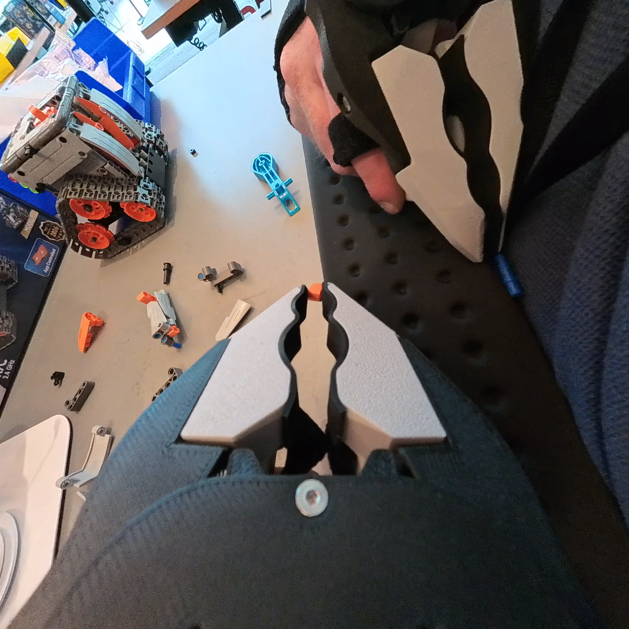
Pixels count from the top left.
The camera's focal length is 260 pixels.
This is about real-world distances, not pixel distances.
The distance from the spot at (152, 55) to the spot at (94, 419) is one hundred fifty-one inches.
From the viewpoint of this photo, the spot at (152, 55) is one hundred three inches away.
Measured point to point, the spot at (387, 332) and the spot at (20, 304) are nineteen inches apart.
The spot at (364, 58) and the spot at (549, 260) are four inches apart.
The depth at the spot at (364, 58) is four inches.
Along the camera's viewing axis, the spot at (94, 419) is ten inches out.
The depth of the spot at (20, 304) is fourteen inches.
